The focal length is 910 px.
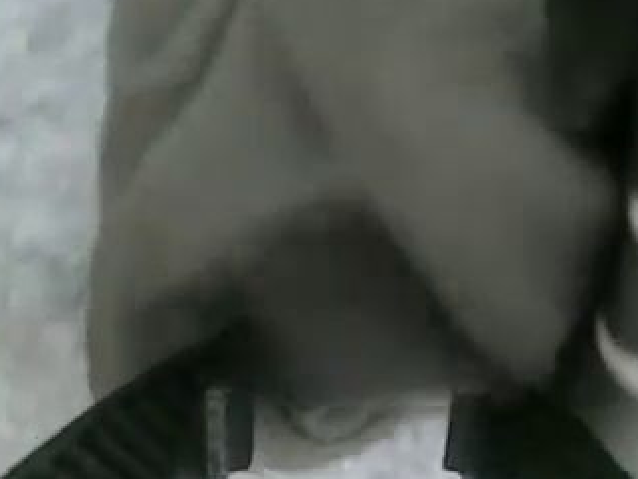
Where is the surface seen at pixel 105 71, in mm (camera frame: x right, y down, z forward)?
(-26, -20, 109)

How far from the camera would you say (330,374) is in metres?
0.127

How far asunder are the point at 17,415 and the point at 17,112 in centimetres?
5.8

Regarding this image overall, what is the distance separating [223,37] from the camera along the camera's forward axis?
102 millimetres

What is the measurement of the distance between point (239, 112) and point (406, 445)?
2.75 inches

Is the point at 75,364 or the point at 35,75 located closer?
the point at 35,75

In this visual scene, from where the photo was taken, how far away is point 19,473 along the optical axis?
9.7 centimetres

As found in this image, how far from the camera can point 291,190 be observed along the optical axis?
110mm

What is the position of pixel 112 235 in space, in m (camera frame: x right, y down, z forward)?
(-0.027, -0.001, 0.120)

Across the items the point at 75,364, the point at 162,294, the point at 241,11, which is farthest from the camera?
the point at 75,364

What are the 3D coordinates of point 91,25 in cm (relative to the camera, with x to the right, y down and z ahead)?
(-2.7, -2.5, 10.6)

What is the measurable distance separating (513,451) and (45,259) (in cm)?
6.8

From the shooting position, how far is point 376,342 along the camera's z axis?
0.124 m

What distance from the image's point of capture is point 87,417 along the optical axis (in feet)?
0.356

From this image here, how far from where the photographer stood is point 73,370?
0.142 metres

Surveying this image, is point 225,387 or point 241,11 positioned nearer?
point 241,11

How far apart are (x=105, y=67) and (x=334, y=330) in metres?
0.046

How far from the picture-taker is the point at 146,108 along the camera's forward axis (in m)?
0.107

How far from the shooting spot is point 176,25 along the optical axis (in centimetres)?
10.1

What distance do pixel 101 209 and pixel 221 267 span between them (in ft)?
0.059

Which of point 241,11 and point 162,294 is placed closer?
point 241,11

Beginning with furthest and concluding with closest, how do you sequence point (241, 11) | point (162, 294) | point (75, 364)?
1. point (75, 364)
2. point (162, 294)
3. point (241, 11)
